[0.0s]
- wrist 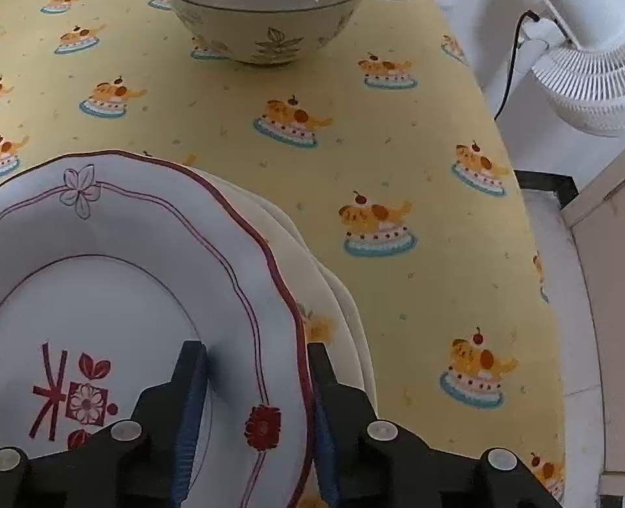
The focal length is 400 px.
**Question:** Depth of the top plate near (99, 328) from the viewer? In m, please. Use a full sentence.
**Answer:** Relative to the camera, the top plate near (99, 328) sits at a depth of 0.131 m.

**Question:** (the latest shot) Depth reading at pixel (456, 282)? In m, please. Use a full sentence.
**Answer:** Looking through the camera, pixel (456, 282) is about 0.192 m away.

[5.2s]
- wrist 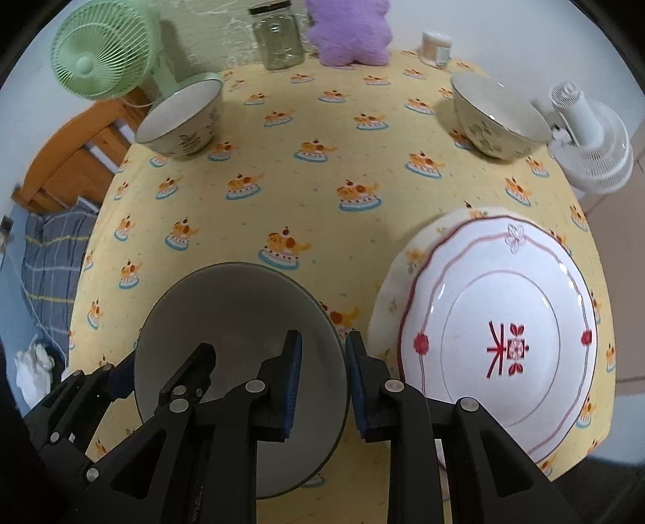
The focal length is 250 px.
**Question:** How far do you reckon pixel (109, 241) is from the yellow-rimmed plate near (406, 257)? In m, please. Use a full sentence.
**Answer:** distance from pixel (109, 241) to the yellow-rimmed plate near (406, 257) is roughly 0.351 m

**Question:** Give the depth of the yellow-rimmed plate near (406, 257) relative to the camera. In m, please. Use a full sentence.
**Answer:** The yellow-rimmed plate near (406, 257) sits 0.147 m from the camera.

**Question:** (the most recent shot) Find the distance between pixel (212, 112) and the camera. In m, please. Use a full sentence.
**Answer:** Pixel (212, 112) is at a depth of 0.211 m.

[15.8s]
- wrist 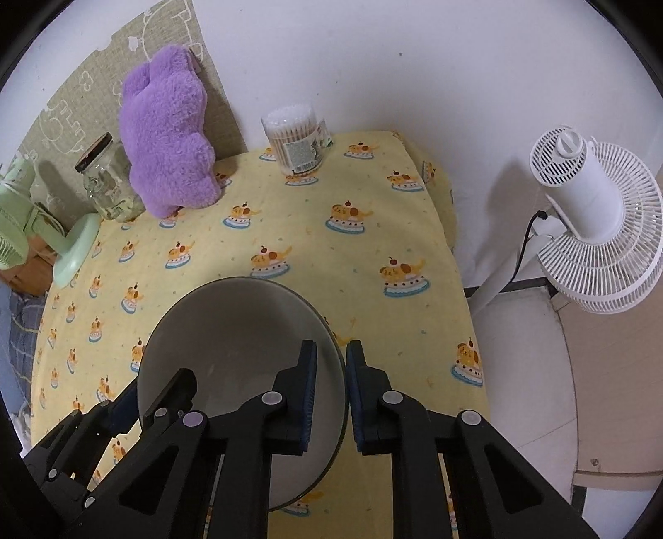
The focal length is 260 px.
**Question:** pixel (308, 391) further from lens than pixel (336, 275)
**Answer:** no

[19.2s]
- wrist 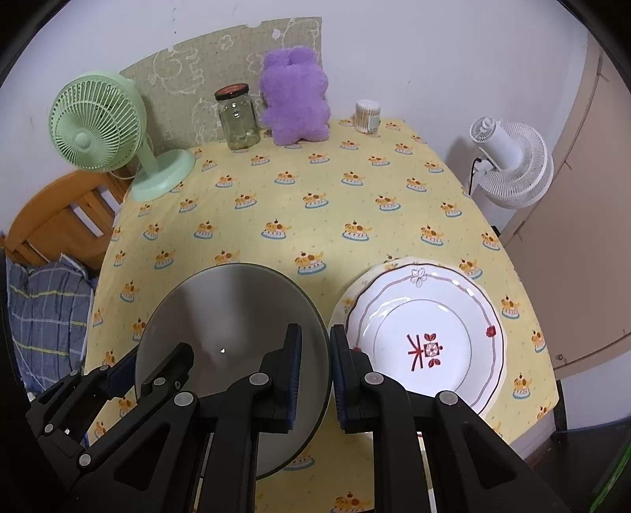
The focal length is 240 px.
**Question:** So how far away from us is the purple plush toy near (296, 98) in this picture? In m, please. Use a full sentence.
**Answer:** Along the camera's viewing axis, the purple plush toy near (296, 98) is 0.382 m out.

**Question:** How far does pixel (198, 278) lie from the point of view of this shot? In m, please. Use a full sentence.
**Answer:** The picture puts pixel (198, 278) at a depth of 0.144 m.

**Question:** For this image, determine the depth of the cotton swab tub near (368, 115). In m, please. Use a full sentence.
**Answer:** From the lens, the cotton swab tub near (368, 115) is about 0.441 m away.

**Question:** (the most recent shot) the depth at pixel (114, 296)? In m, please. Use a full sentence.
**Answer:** Pixel (114, 296) is at a depth of 0.299 m.

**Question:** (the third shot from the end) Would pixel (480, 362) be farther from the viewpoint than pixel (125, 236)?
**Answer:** no

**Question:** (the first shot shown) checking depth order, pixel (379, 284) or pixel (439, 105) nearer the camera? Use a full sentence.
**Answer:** For pixel (379, 284) versus pixel (439, 105), closer to the camera is pixel (379, 284).

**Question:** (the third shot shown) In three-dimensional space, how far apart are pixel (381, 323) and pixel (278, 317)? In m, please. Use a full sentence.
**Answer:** The direct distance between pixel (381, 323) and pixel (278, 317) works out to 0.079 m.

